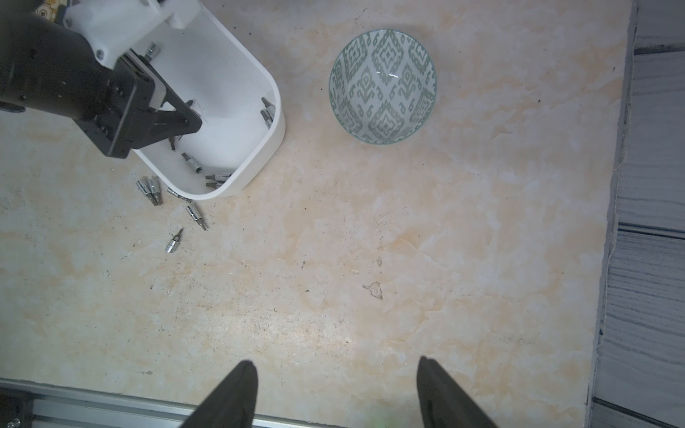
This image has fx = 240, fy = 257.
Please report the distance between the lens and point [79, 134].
34.8 centimetres
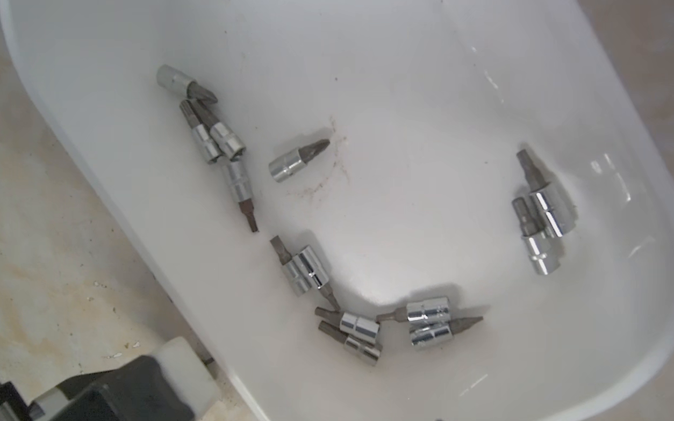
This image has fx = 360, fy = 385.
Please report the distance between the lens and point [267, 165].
20.0 centimetres
